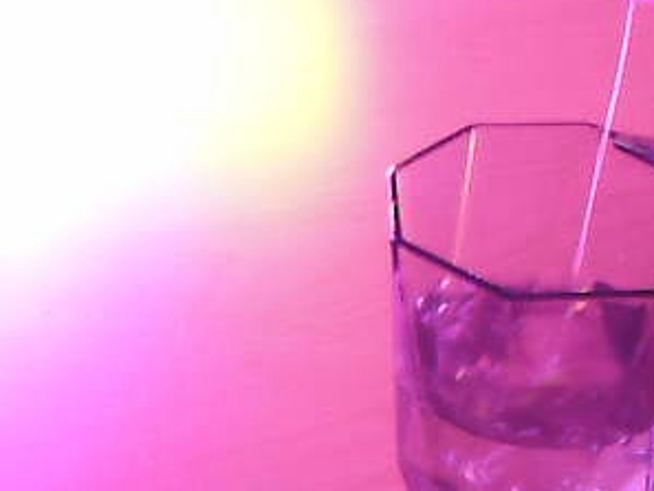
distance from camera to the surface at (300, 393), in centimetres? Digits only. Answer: 33.0
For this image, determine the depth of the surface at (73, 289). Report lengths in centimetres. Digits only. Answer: 38.4
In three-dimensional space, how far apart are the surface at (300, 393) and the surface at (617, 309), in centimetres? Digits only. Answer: 15.3
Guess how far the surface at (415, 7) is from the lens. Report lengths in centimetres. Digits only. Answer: 61.6
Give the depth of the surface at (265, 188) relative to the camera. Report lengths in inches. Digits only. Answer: 17.3
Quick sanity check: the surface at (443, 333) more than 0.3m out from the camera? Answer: No
